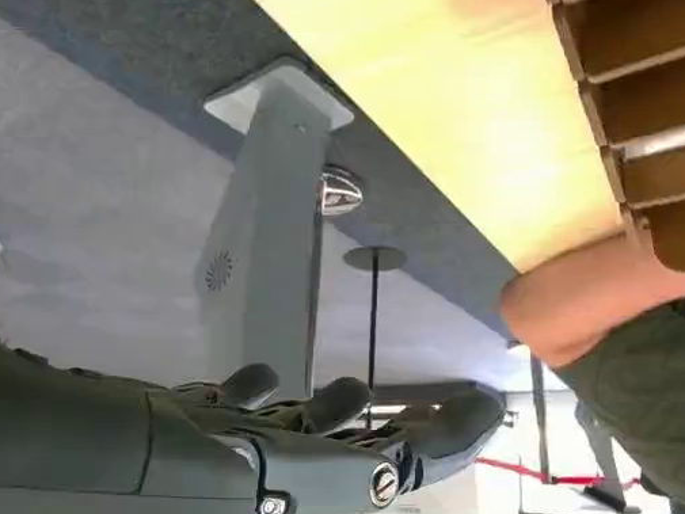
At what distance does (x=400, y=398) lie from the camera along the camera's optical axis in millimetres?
5146

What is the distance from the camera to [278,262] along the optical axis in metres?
1.367

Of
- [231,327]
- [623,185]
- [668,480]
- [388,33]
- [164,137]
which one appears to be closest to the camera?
[623,185]

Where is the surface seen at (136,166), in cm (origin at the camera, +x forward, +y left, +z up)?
(194.5, 69.0, 30.3)

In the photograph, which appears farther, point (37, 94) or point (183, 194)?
point (183, 194)

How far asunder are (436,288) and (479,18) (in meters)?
2.656

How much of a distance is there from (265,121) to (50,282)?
7.198 ft

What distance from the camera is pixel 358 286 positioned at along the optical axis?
2928mm

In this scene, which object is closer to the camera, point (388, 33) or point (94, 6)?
point (388, 33)

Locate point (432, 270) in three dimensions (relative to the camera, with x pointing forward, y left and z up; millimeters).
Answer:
(2672, -401, -63)

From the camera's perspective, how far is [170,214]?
89.41 inches

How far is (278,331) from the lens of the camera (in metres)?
1.325

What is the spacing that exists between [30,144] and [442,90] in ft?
6.102

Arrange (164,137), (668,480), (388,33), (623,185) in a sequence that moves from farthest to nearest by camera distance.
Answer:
(164,137) > (668,480) > (388,33) > (623,185)

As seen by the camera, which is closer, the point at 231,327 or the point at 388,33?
the point at 388,33

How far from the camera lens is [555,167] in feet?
1.340

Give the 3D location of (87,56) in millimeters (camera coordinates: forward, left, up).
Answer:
(1451, 638, 501)

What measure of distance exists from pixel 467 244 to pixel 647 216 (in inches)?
87.02

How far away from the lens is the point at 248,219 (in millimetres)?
1348

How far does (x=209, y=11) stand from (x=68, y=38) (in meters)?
0.376

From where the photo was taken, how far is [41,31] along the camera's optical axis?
138.0cm

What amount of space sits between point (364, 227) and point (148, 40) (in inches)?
44.16

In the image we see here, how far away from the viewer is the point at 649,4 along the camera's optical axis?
17.1 centimetres
